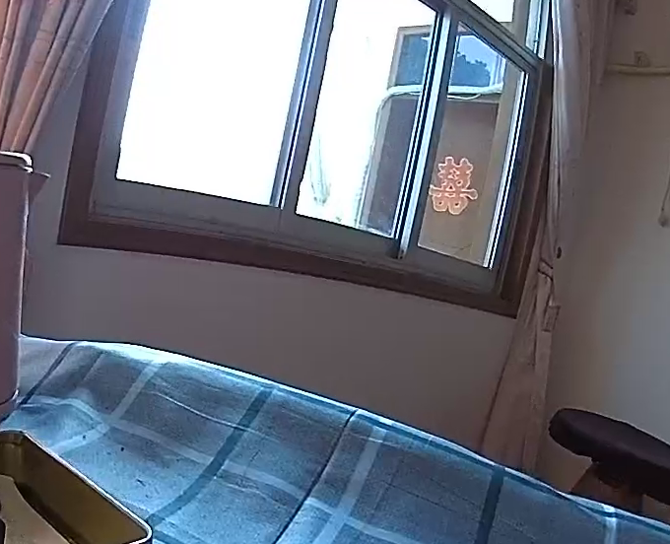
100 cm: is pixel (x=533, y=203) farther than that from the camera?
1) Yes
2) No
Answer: 1)
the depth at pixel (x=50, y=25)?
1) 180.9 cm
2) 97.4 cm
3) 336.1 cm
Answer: 2)
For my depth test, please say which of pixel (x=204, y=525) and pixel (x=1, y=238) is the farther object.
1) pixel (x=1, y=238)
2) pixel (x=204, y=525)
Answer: 1)
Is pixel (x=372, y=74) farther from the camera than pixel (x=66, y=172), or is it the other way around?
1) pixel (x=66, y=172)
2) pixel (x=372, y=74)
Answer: 2)
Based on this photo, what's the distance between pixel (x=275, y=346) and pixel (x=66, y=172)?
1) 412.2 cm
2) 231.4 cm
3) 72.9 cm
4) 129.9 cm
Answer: 3)
